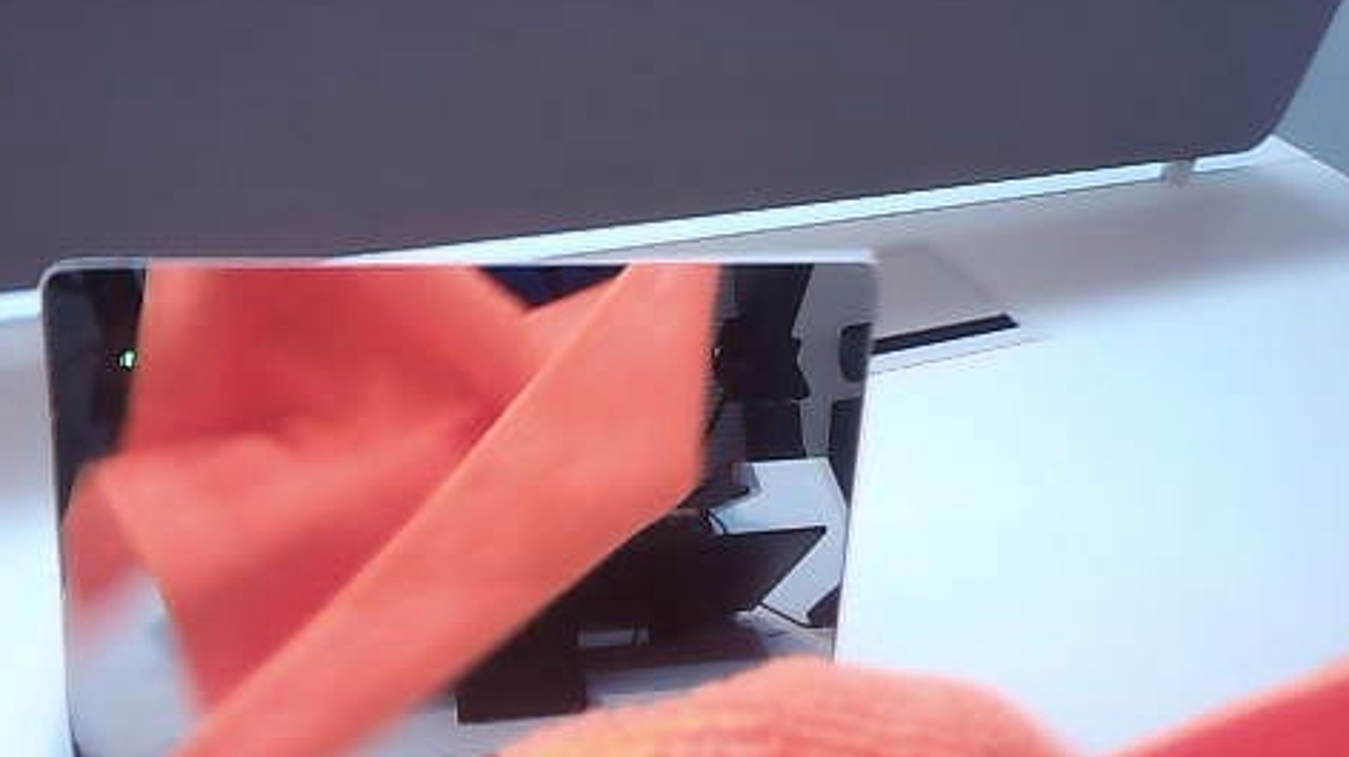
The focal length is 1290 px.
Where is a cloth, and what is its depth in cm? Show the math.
Pixel: (372, 464)
Edges: (67, 544), (621, 541)
Size in the image = sqrt((621 - 67)**2 + (544 - 541)**2) = 554 px
Actual size ~ 12.6 cm
Distance = focal length * actual size / size in the image = 1290 * 12.6 / 554 = 29.3 cm
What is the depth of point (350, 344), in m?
0.28
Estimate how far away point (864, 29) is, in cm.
74.7
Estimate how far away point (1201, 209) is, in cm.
101.3
